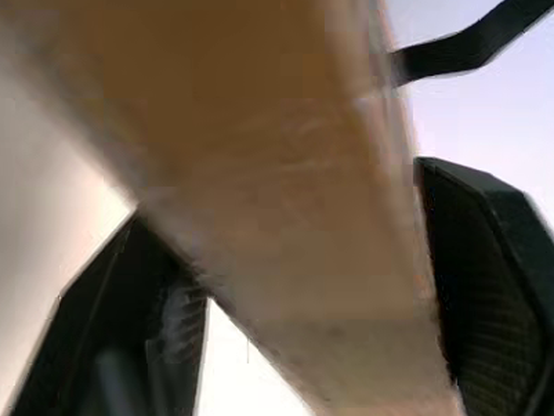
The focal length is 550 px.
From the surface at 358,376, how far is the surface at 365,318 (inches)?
0.7 in
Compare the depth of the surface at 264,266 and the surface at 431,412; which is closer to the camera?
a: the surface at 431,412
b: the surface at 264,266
b
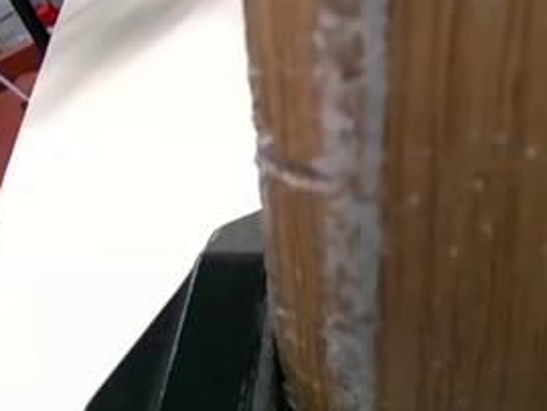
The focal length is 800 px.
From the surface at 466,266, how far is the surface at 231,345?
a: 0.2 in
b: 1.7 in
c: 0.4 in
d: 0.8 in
d
